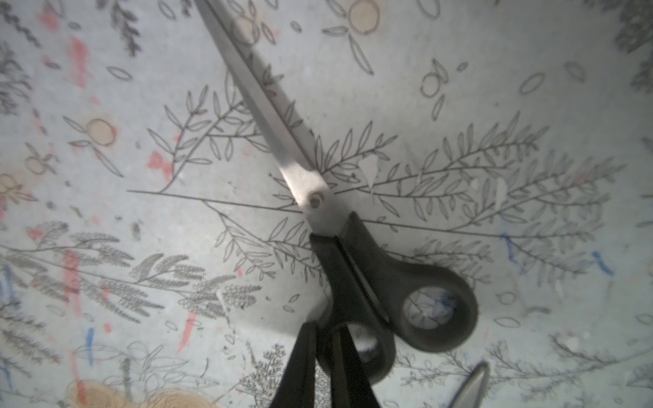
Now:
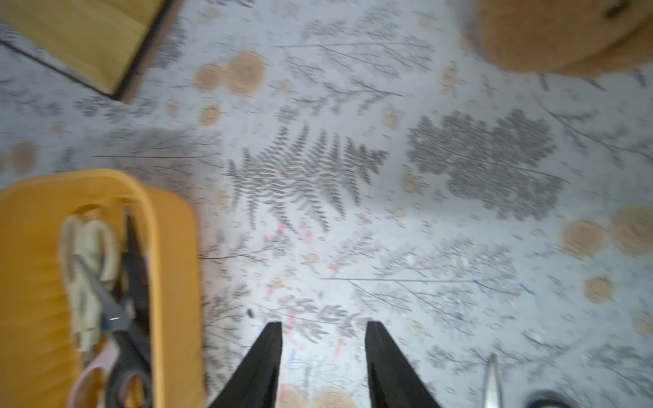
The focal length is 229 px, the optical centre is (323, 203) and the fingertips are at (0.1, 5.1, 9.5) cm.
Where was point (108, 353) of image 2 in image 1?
out of view
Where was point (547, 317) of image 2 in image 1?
[609, 315]
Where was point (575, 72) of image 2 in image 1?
out of view
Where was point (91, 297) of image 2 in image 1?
out of view
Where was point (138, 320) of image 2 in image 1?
out of view
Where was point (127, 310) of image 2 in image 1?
out of view
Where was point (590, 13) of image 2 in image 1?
out of view
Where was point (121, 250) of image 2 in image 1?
out of view
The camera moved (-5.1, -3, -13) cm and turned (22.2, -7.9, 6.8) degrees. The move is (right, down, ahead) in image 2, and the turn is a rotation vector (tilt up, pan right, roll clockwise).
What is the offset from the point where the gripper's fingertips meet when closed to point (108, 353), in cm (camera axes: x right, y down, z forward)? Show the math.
In image 1: out of view, so can't triangulate
Depth by eye ≈ 21.0 cm
Right of the camera ≈ -19.8 cm
Down from the camera ≈ 12.9 cm
From the fingertips = (right, down, depth) - fingertips = (-19.8, 12.9, 21.0) - (0.1, 5.1, 9.5) = (-19.9, 7.8, 11.5) cm
Is that point where the fingertips would close? no
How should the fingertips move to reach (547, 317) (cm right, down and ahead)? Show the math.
In image 1: (609, 315)
Lens distortion: small
Without the rotation = (609, 315) rotated by (-22.2, 7.9, -6.8) degrees = (877, 452)
Parallax in x = 877 - 547 = 330 px
Pixels from centre = 877 - 323 = 554 px
Depth = (focal length · move right - pixels from centre · move ahead) / parallax = (229 · (-5.1) - 554 · (-13)) / 330 = (-1167.9 - (-7202)) / 330 = 6034.1 / 330 = 18.3 cm
Right of the camera ≈ 18.0 cm
Down from the camera ≈ 8.5 cm
From the fingertips = (right, down, depth) - fingertips = (18.0, 8.5, 18.3) - (0.1, 5.1, 9.5) = (17.9, 3.4, 8.8) cm
Is that point where the fingertips would close? no
